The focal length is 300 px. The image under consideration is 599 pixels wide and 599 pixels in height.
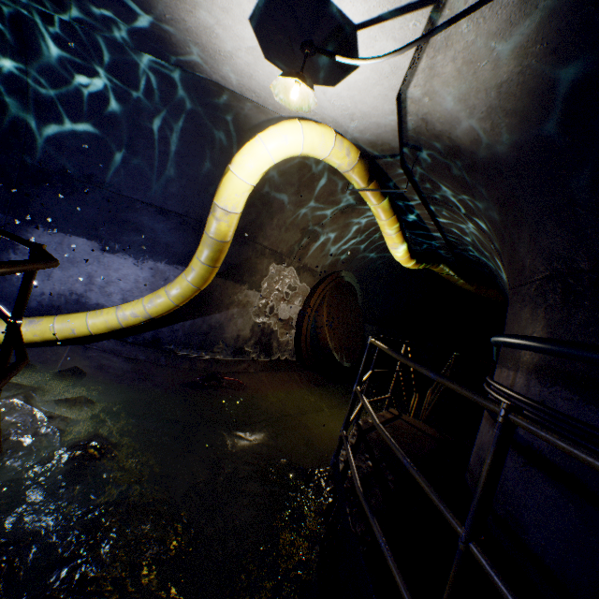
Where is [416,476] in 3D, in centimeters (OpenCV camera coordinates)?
(59, 90, 152)

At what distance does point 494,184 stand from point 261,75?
291 cm

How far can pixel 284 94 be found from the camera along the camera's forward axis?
2.99 metres

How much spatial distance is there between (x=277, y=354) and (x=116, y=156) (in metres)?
5.27

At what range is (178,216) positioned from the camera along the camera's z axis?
544 centimetres

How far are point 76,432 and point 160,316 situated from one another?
2126 mm

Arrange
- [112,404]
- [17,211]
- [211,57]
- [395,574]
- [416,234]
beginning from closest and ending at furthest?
[395,574] → [211,57] → [112,404] → [17,211] → [416,234]

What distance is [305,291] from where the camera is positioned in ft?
25.8

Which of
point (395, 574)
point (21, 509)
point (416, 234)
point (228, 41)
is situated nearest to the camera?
point (395, 574)

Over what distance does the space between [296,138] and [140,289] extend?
381 cm

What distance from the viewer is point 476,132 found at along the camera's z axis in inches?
118

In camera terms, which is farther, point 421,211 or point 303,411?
point 303,411

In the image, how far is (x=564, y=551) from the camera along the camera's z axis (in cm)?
194

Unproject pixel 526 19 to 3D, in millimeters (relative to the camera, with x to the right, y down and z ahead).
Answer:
(1526, -1885, 2014)

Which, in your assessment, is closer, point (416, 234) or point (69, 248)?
point (69, 248)

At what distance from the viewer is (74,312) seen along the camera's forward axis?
17.6 feet

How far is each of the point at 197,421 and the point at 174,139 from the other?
14.8 feet

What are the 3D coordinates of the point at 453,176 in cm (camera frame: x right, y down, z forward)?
(205, -164, 399)

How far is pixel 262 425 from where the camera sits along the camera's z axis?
5.44m

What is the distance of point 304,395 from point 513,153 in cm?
617

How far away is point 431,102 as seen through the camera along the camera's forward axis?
3127 mm

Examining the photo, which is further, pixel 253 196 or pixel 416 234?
pixel 416 234

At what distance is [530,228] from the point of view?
2875mm
